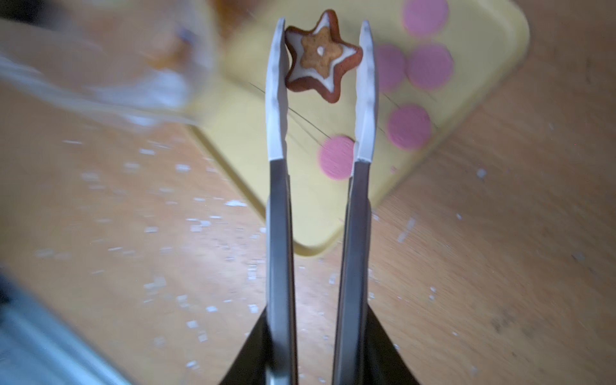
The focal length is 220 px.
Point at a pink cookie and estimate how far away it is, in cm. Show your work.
Location: (409, 124)
Endpoints: (409, 104), (409, 149)
Apparent size = 149 − 104 = 45 px
Physical size ≈ 4.3 cm
Depth = focal length × physical size / apparent size = 220 × 4.3 / 45 = 21.0 cm
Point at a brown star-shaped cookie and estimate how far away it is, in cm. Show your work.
Location: (323, 56)
Endpoints: (291, 56), (362, 55)
Apparent size = √((362 − 291)² + (56 − 55)²) = 71 px
Physical size ≈ 3.8 cm
Depth = focal length × physical size / apparent size = 220 × 3.8 / 71 = 11.8 cm
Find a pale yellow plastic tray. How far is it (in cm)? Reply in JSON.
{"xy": [484, 34], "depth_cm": 21.5}
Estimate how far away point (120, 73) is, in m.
0.272
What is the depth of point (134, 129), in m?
0.266
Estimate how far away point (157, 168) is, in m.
0.259
